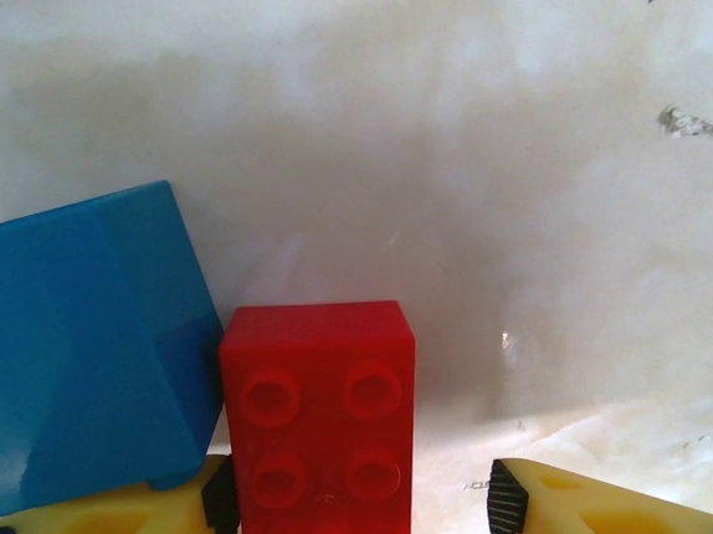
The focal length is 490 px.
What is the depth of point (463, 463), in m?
0.111
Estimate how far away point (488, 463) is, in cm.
11.1
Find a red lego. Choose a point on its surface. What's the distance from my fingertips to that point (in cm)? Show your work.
Where the fingertips would meet: at (364, 480), depth ≈ 9.4 cm
Red lego: at (317, 378), depth ≈ 7.9 cm
Ahead = object depth − fingertip depth = 7.9 − 9.4 = -1.5 cm
Right of the fingertips ≈ -0.8 cm
Down from the fingertips ≈ -2.2 cm
Straight-line distance = √(ahead² + right² + down²) = √((-1.5)² + (-0.8)² + (-2.2)²) = 2.8 cm
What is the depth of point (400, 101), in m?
0.085
